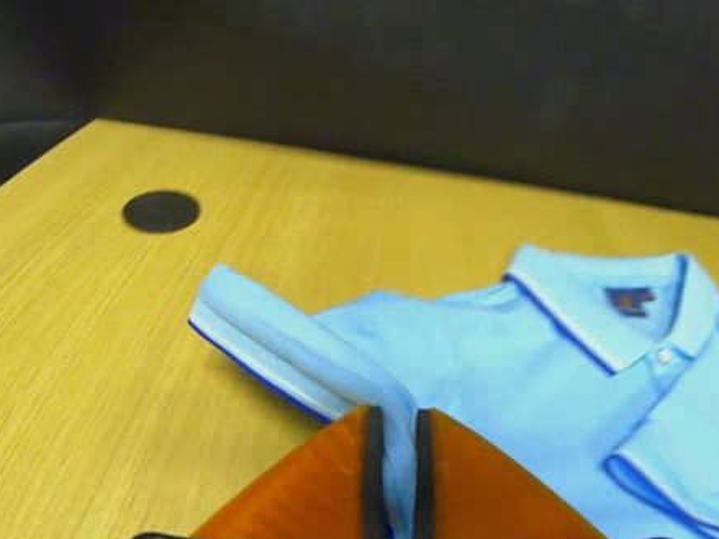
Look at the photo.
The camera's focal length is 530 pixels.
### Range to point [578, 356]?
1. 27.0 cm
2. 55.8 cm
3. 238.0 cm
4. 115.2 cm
1

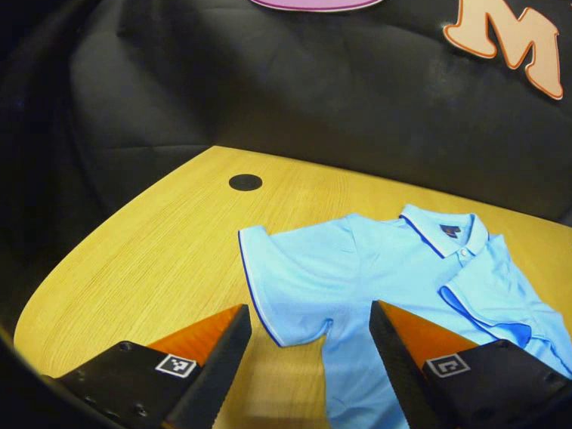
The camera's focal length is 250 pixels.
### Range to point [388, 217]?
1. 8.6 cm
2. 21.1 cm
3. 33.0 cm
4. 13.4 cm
3

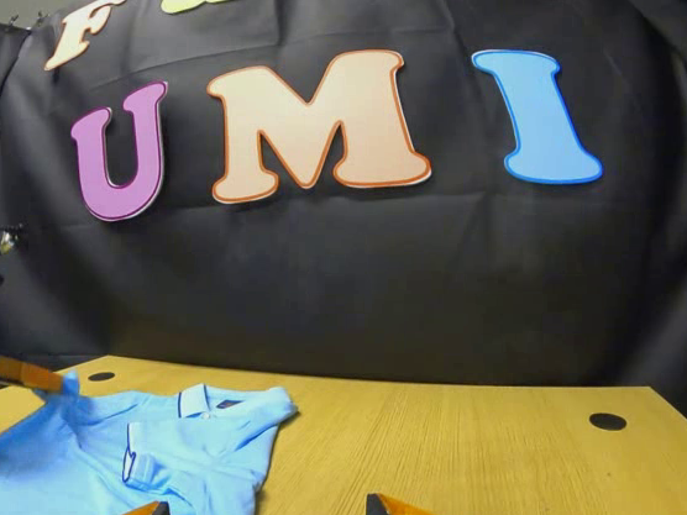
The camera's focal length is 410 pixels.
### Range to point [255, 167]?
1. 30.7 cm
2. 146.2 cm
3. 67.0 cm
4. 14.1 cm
3

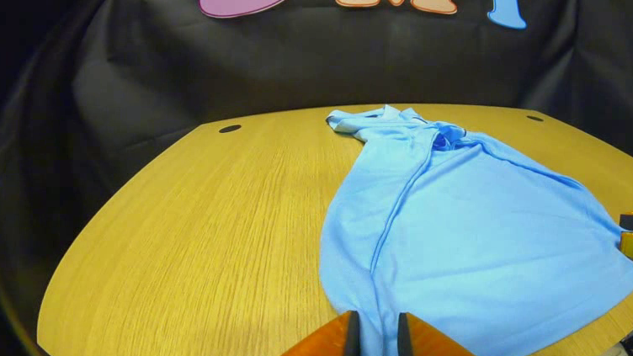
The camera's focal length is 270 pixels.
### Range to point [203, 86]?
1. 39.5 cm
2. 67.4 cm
2

